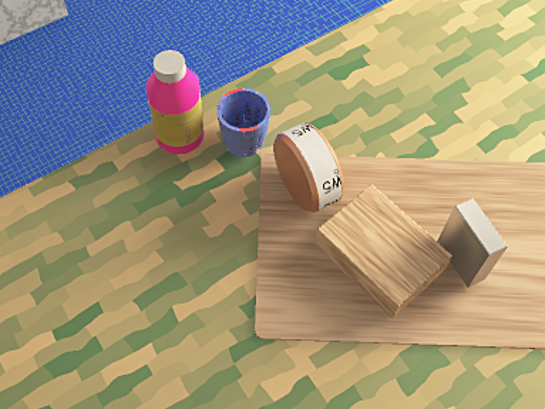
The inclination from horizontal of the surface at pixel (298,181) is 90°.
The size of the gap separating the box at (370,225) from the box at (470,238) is 0.9 centimetres.
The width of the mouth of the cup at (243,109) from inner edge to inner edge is 4.8 centimetres.
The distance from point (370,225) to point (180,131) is 21.5 centimetres.
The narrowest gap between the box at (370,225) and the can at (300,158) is 0.8 centimetres.
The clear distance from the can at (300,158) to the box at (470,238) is 10.1 centimetres.
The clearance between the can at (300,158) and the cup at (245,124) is 1.8 centimetres.
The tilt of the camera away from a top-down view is 29°.
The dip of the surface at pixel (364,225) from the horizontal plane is 0°.
